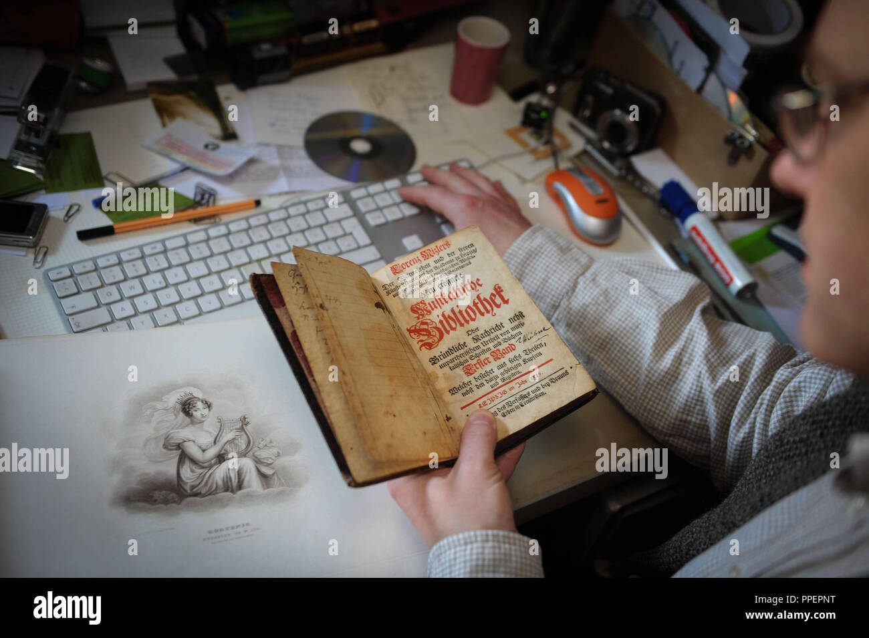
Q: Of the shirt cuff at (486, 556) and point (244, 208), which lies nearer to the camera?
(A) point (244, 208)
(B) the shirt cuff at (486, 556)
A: B
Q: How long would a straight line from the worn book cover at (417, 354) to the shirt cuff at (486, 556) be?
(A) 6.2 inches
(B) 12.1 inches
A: A
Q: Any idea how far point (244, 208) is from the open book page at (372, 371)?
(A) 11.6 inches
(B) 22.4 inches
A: A
